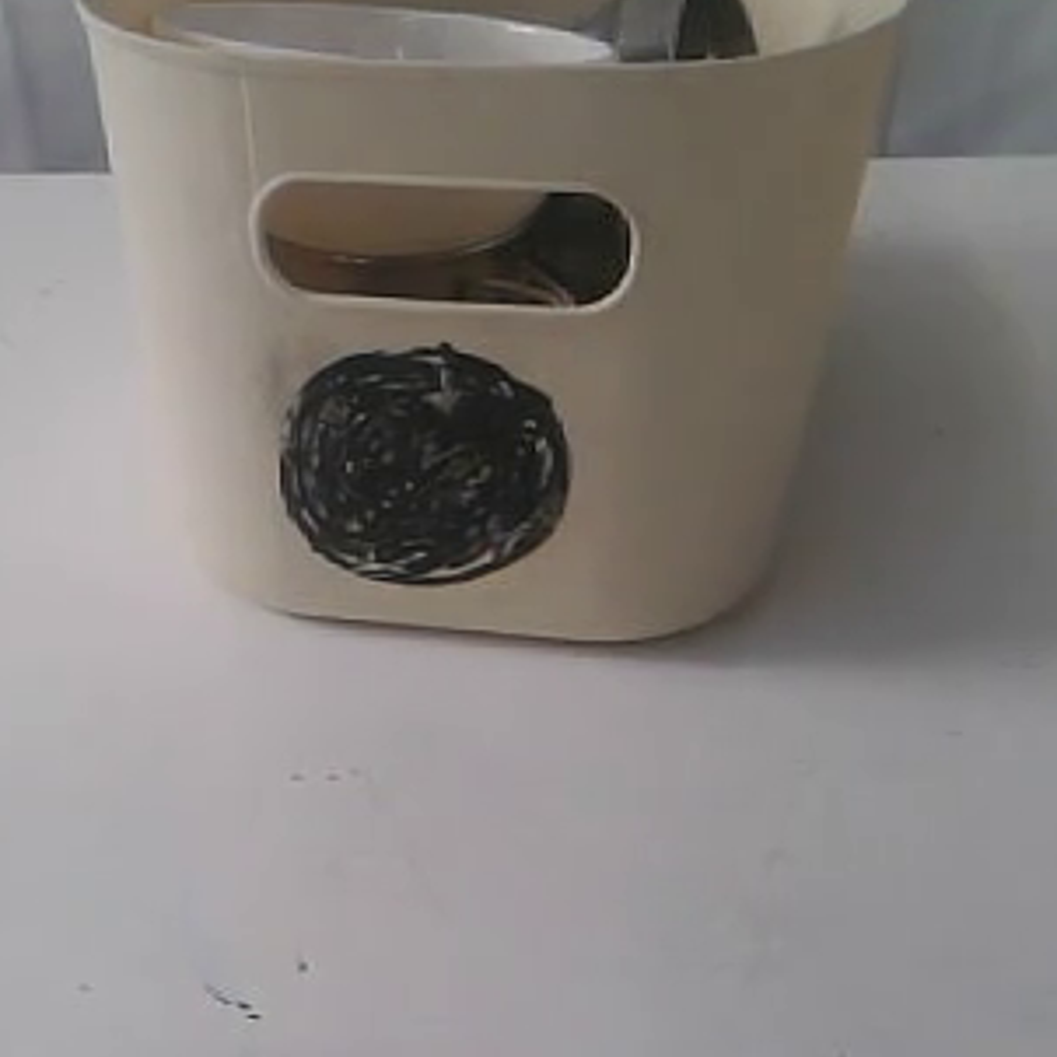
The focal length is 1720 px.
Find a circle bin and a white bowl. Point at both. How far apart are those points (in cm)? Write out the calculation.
Circle bin: at (565, 474), depth ≈ 38.4 cm
White bowl: at (379, 222), depth ≈ 37.8 cm
Difference in the image plane ≈ 6.8 cm
Depth difference = 38.4 − 37.8 = 0.6 cm
Total distance = √(difference in the image plane² + depth difference²) = √(6.8² + 0.6²) = 6.8 cm
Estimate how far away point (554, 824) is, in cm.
37.2
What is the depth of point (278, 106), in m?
0.341
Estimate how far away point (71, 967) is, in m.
0.344
